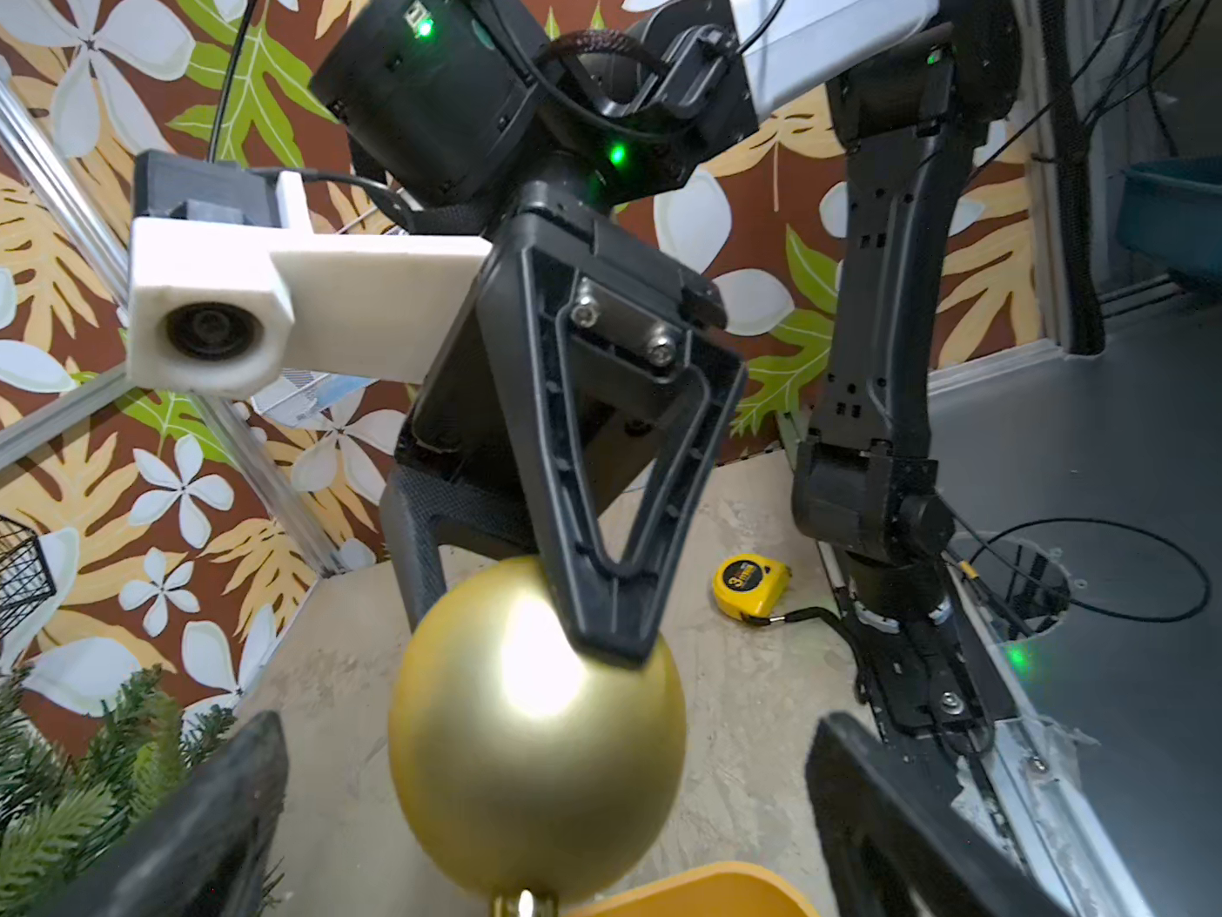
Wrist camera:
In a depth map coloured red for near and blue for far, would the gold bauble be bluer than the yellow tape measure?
no
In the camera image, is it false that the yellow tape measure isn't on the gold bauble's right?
yes
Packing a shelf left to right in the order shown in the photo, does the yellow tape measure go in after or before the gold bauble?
after
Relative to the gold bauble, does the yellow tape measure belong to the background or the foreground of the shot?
the background
